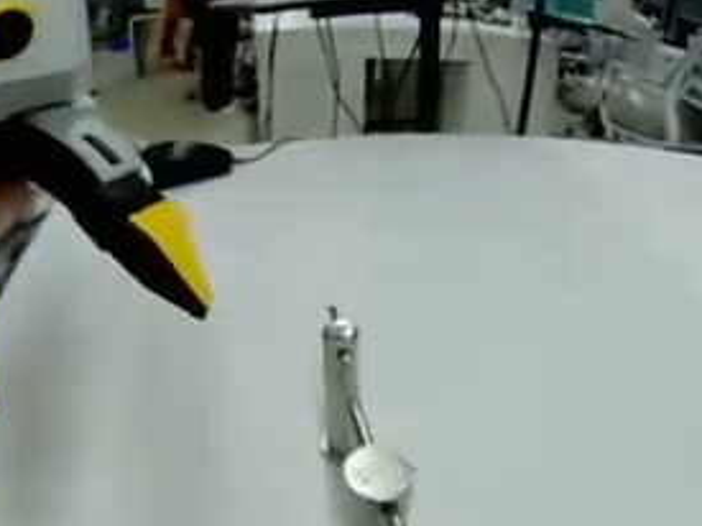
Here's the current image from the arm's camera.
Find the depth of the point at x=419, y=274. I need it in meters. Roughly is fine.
~0.35 m
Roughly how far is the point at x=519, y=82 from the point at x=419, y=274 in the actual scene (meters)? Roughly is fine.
~1.87 m
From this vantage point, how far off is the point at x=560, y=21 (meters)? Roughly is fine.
~1.66 m
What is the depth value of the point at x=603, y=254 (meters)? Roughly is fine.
~0.39 m
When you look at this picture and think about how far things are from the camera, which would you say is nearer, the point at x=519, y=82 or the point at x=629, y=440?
The point at x=629, y=440
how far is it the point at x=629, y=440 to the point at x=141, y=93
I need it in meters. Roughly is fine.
~5.07 m
